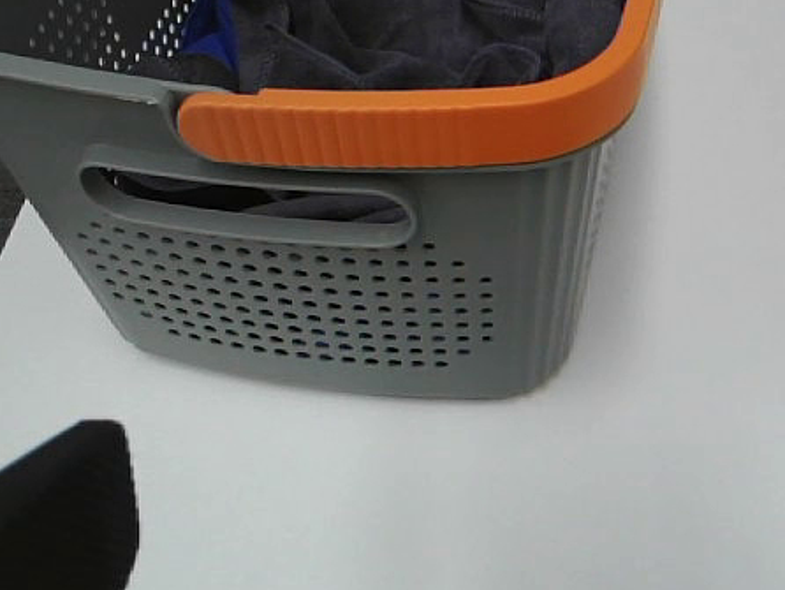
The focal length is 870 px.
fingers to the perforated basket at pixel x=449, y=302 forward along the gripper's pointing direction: 21 centimeters
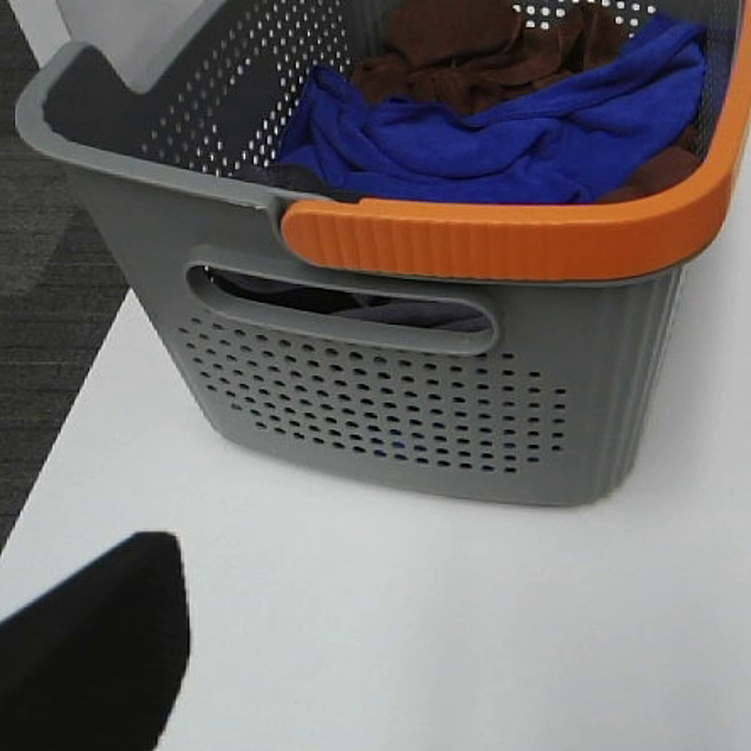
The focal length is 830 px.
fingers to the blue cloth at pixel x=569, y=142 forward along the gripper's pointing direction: 43 centimeters
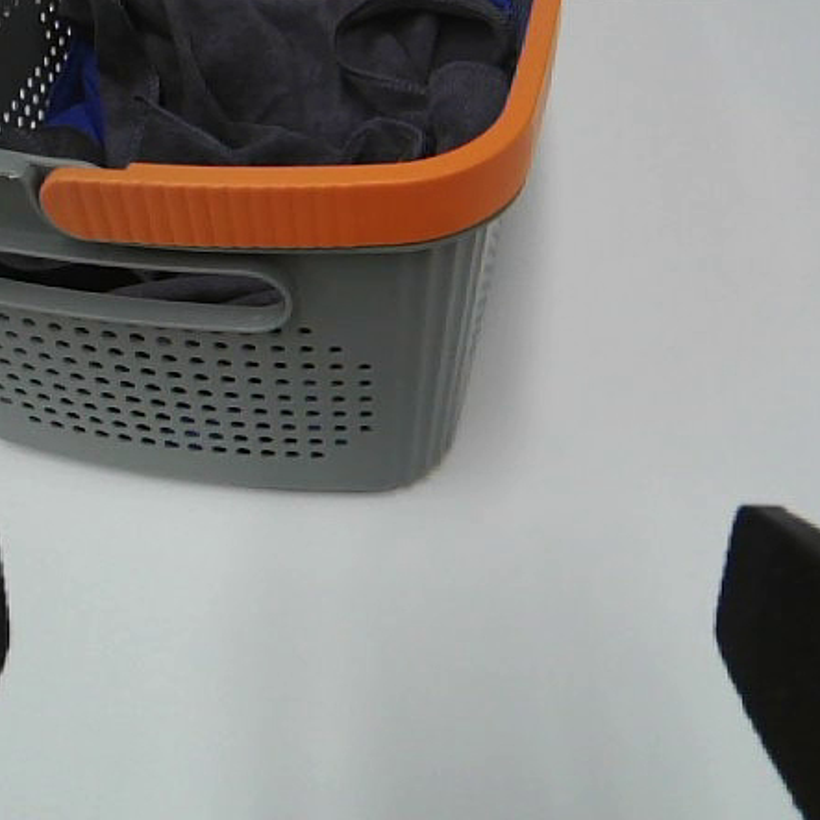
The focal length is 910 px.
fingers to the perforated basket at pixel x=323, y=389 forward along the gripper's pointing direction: 21 centimeters
